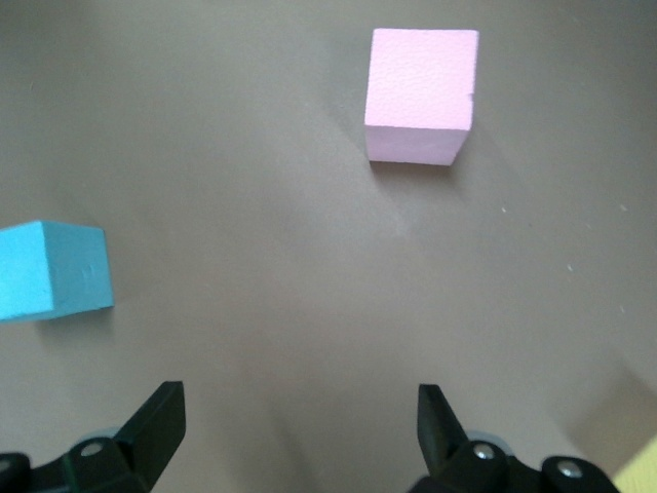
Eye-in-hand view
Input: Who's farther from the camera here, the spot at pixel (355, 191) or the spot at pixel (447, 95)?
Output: the spot at pixel (355, 191)
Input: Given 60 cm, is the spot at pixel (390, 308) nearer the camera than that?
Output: yes
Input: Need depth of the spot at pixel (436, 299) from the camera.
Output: about 27.5 cm
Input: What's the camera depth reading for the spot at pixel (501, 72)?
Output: about 28.5 cm
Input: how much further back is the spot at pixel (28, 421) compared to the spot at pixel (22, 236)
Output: about 5.1 cm
